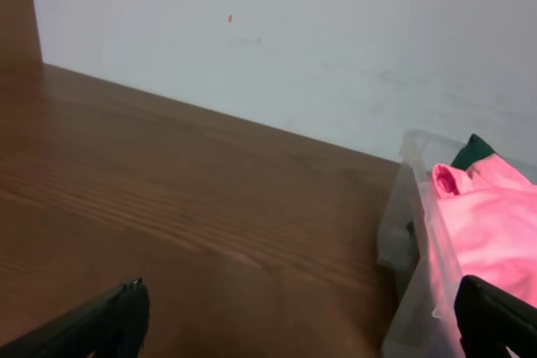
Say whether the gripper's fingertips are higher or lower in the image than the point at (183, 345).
In the image, the gripper's fingertips appear higher than the point at (183, 345).

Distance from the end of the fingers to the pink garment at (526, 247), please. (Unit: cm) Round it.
Measured at the fingertips, my distance to the pink garment at (526, 247) is 19 cm.

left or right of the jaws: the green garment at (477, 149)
To line up with the green garment at (477, 149), the gripper must shift right.

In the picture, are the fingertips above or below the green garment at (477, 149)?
The fingertips appear below the green garment at (477, 149) in the picture.

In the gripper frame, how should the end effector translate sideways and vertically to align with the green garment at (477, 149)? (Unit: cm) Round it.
The alignment correction needed for the green garment at (477, 149) in the gripper's own frame is 19 cm to the right and 5 cm down.

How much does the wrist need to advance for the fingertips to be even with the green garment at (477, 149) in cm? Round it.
The remaining forward travel before the fingers are even with the green garment at (477, 149) is 24 cm.

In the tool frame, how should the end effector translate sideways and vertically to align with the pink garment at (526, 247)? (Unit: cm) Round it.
In gripper coordinates, pointing the fingers straight at the pink garment at (526, 247) calls for a shift of 15 cm to the right and 6 cm down.

